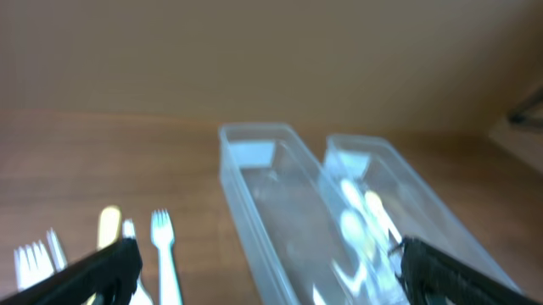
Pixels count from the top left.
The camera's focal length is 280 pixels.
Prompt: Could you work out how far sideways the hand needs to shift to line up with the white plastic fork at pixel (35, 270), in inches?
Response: left: 10.6 inches

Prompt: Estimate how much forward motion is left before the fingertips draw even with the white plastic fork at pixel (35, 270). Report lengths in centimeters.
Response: 14.8 centimeters

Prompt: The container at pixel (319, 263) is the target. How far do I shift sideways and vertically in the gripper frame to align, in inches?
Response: right: 2.7 inches; down: 9.7 inches

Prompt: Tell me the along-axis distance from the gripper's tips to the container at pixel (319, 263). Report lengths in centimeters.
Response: 21.5 centimeters

